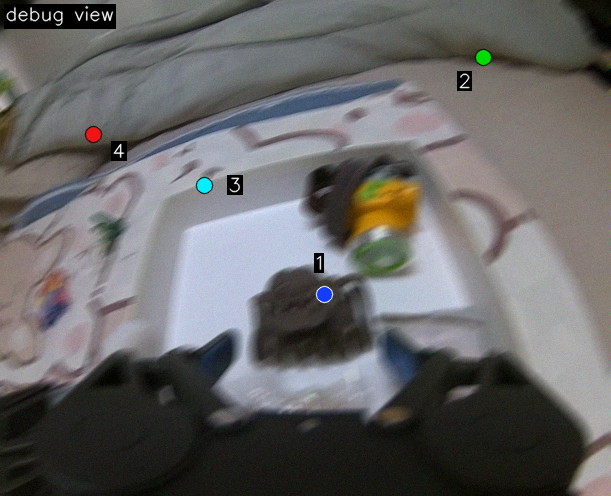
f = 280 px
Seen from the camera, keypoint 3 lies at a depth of 27 cm.
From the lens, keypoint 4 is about 45 cm away.
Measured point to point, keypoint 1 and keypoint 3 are 18 cm apart.
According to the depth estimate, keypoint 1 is 18 cm from the camera.
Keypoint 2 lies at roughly 47 cm from the camera.
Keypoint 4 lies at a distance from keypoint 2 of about 96 cm.
